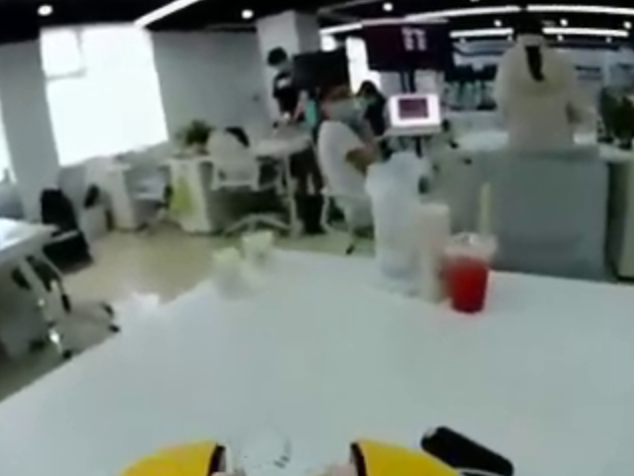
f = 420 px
The surface at [475, 469] vs the surface at [371, 63]: is the first one farther from the camera? (yes/no) -> No
i need the depth for the surface at [21, 61]
Measure in m. Roughly is fine. Digits only. -> 3.7
Between the surface at [127, 175] and the surface at [263, 33], which is further from where the shot was taken? -> surface at [263, 33]
I'd like the distance from the camera to the surface at [357, 331]. Measure in m. Roughly is fine. Digits only. -> 0.7
How far do you reckon the surface at [475, 469] is from the surface at [263, 33], in m? Roughly is fine. Digits only. -> 6.5
What is the distance between the camera and the surface at [273, 393], in m? Roughly is fine. Digits only. -> 0.6
